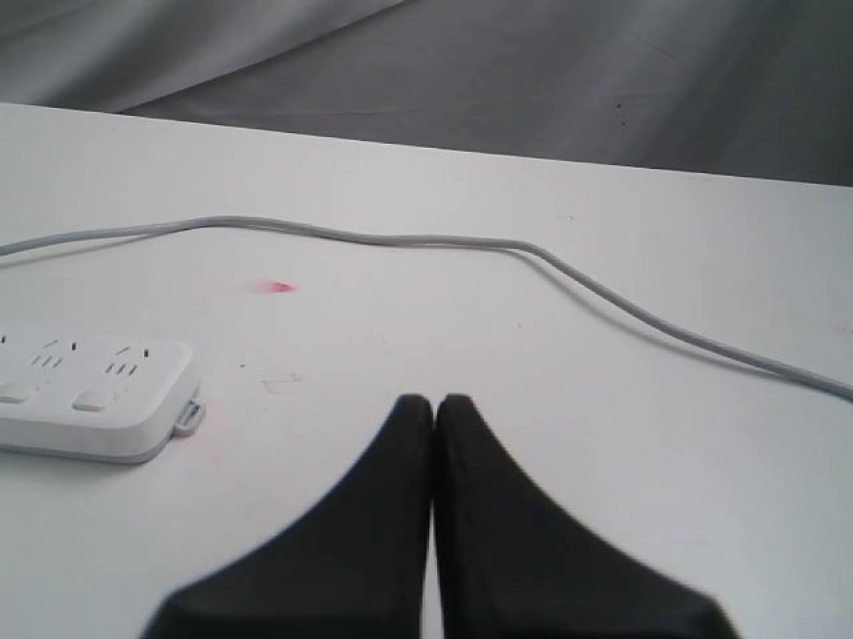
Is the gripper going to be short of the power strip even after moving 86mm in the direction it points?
yes

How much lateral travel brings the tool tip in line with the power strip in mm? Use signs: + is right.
-170

